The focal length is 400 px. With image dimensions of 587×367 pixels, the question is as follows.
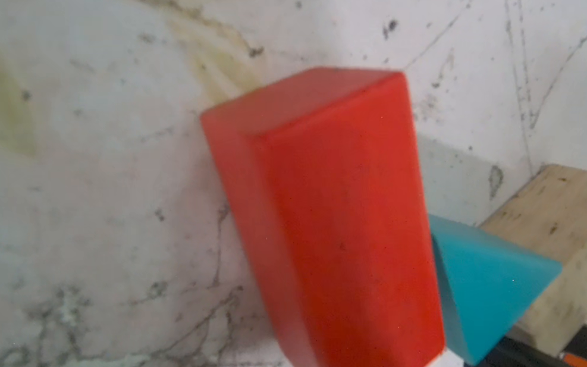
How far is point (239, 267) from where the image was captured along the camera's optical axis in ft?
0.307

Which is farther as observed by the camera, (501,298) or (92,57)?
(501,298)

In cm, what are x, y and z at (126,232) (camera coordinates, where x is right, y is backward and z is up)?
(-3.2, -7.9, -0.9)

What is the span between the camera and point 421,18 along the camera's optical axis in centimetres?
10.2

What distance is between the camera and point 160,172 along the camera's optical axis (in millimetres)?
80

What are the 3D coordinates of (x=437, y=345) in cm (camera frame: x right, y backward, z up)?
(3.1, -8.5, -3.2)

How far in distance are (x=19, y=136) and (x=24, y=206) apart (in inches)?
0.44

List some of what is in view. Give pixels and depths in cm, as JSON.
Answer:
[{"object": "red wooden brick", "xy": [335, 228], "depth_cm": 6.5}]

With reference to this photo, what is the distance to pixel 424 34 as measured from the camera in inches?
4.10

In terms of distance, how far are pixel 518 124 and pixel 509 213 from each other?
28 millimetres

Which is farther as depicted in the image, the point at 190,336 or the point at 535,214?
the point at 535,214

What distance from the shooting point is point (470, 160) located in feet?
0.409

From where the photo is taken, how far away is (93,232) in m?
0.076

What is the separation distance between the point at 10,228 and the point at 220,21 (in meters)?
0.051

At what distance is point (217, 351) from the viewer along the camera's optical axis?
0.096m

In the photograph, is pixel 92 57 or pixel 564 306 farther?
pixel 564 306

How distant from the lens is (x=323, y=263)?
66 millimetres
